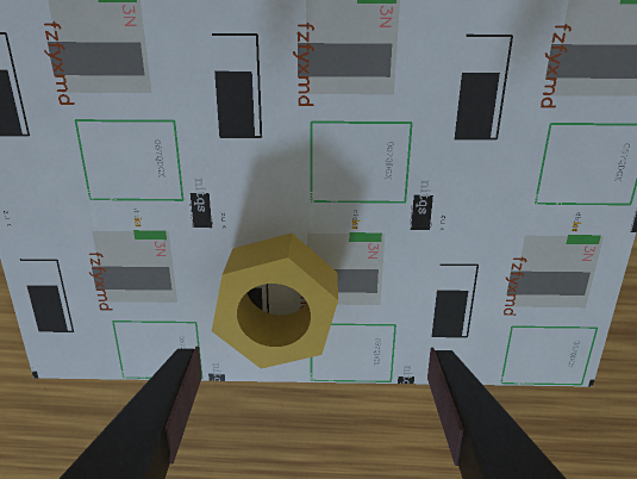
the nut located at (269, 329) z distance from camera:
7.2 inches
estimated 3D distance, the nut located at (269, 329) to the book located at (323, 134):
2.8 inches
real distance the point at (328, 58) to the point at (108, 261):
4.1 inches
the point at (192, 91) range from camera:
6.3 inches
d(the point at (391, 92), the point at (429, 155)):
1.0 inches
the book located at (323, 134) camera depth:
6.5 inches
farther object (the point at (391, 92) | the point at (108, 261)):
The point at (108, 261)
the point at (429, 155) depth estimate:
6.6 inches
